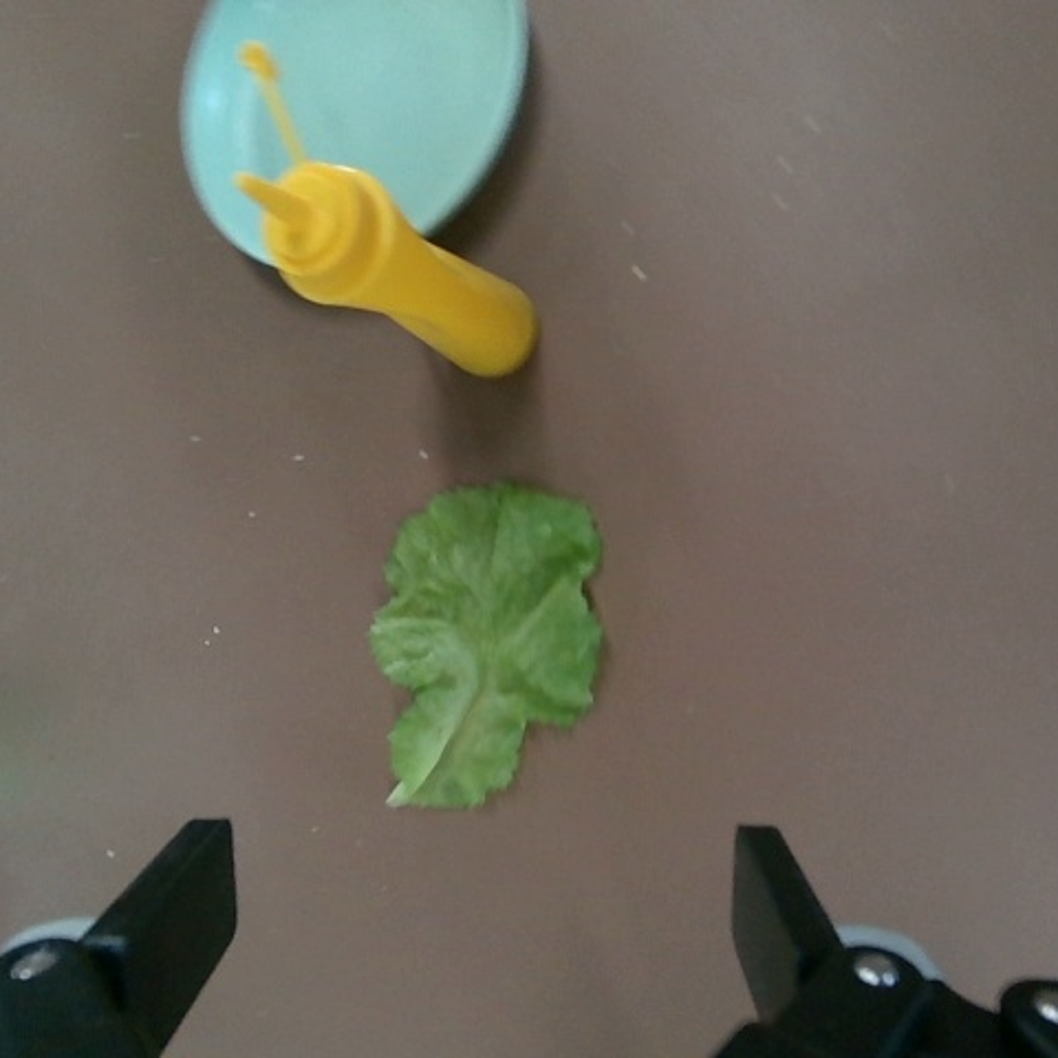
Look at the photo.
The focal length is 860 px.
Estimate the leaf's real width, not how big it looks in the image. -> 10.8 centimetres.
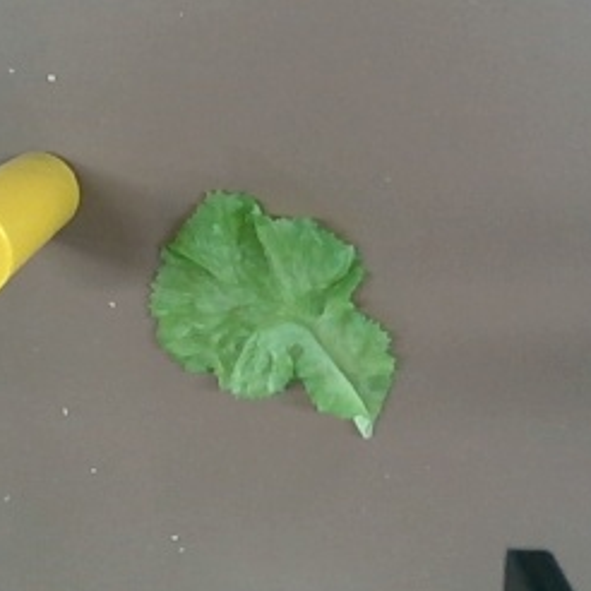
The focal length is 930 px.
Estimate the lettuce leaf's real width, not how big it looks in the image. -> 14.5 centimetres.
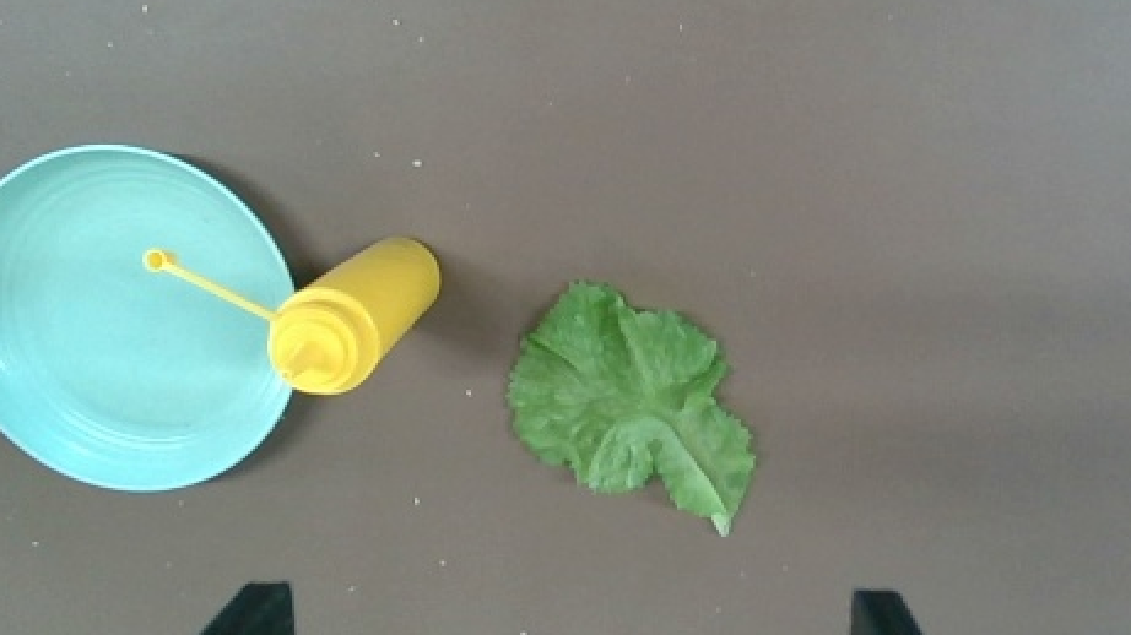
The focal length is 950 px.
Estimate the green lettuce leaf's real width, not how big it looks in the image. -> 14.3 centimetres.
